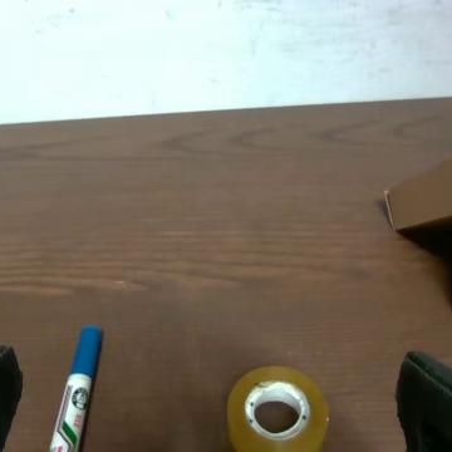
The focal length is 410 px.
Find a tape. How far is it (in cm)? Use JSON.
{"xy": [268, 384], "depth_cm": 23.8}
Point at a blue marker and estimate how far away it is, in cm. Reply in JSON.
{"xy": [64, 432], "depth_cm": 22.6}
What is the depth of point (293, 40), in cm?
54.0
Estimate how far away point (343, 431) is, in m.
0.233
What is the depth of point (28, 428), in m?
0.246
